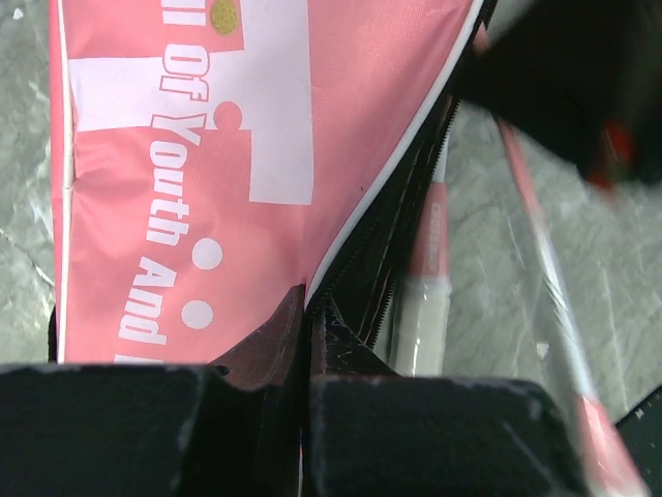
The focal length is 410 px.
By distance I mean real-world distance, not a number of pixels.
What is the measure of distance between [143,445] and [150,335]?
0.515 ft

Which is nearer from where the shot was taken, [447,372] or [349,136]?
[349,136]

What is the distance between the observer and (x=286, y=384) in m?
0.07

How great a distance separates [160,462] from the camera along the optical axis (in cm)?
3.0

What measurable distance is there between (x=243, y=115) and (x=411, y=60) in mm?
72

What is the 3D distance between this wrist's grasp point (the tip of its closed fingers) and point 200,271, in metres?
0.06

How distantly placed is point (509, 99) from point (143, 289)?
0.17 meters

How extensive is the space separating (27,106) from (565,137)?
21.8cm

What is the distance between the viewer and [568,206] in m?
0.22

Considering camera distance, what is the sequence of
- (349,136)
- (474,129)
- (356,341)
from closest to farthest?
(356,341) → (349,136) → (474,129)

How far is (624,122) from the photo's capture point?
10.6cm

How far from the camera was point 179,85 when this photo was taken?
0.553 ft

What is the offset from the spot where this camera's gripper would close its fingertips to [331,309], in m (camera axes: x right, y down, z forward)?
(0.006, -0.001, -0.029)

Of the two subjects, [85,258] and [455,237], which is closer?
[85,258]

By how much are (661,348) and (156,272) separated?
0.29m

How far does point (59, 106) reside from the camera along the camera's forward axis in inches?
6.53

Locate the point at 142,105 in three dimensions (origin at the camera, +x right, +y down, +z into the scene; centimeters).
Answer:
(-7.8, -6.1, 16.8)

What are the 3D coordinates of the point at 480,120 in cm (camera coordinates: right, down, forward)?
(7.8, -6.7, 20.8)

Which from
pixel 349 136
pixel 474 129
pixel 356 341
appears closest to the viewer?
pixel 356 341

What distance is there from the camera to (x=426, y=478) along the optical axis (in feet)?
0.10

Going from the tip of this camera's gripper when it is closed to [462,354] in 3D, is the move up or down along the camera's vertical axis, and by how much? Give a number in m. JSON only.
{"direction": "down", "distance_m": 0.039}

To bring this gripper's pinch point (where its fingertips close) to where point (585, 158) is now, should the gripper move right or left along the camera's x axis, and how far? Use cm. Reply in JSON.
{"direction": "right", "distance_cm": 9.0}

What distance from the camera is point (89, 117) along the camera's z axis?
16.6cm

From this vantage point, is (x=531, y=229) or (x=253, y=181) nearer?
(x=253, y=181)

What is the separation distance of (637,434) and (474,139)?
208 mm

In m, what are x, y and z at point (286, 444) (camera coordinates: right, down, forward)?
(-0.007, 0.032, 0.067)

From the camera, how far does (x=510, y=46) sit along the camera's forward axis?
14.4 cm
